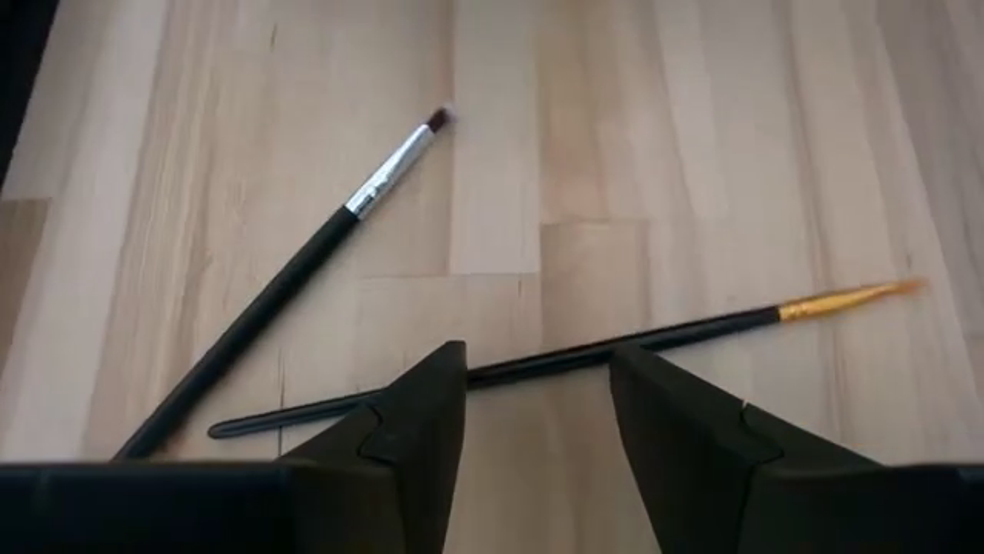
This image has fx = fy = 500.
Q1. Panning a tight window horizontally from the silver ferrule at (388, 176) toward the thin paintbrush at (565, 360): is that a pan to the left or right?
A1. right

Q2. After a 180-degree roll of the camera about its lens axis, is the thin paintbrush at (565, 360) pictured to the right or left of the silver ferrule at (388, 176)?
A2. left

